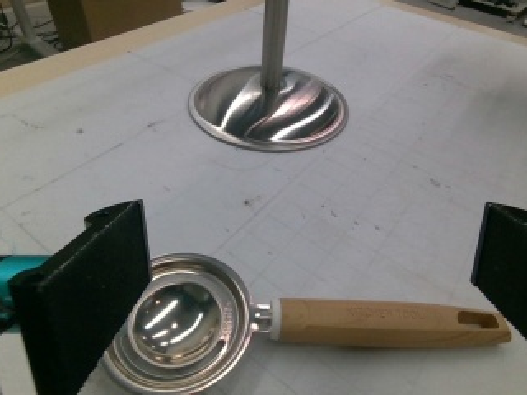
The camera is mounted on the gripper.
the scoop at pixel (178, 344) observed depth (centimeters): 16.1
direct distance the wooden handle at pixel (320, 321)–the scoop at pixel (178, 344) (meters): 0.066
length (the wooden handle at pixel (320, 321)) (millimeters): 114
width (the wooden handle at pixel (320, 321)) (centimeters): 2.0
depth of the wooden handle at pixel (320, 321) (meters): 0.165
